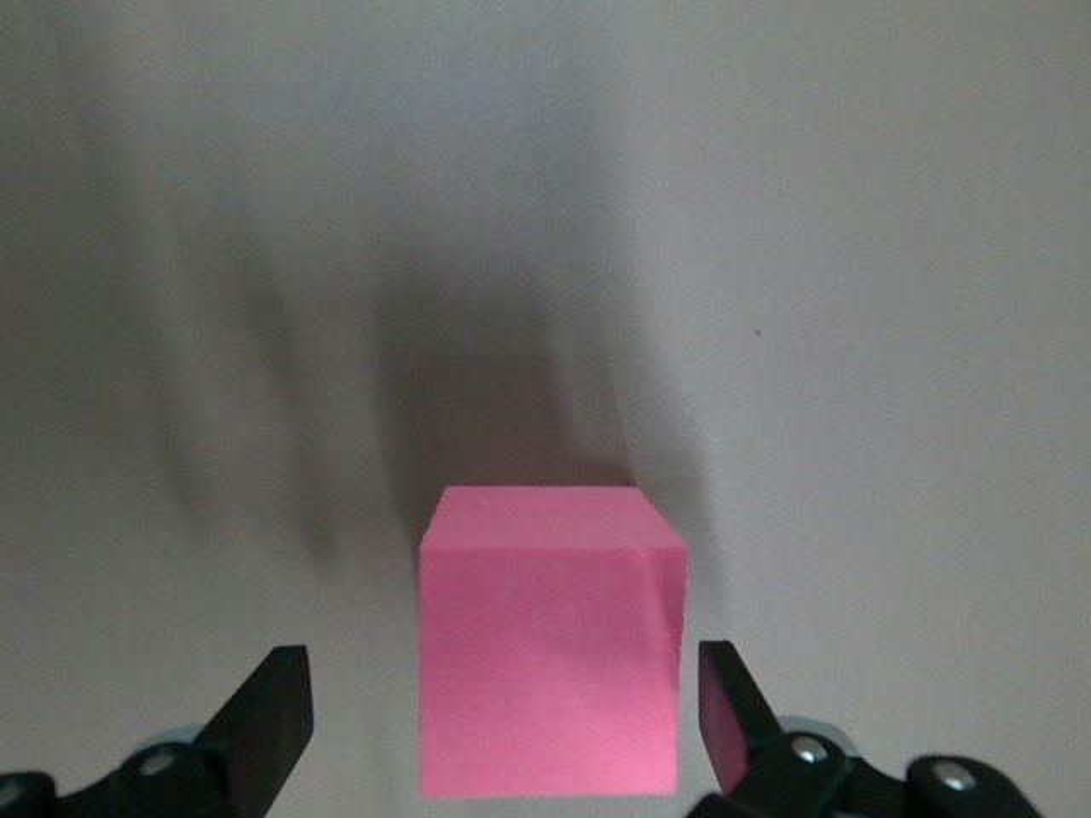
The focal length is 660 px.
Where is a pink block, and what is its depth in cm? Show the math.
Location: (554, 587)
Endpoints: (421, 642), (679, 642)
Span in pixels = 679 - 421 = 258 px
Physical span ~ 5.5 cm
Distance = focal length * physical span / span in pixels = 660 * 5.5 / 258 = 14.1 cm
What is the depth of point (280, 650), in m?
0.143
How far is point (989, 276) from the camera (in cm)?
20.0
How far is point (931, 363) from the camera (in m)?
0.202
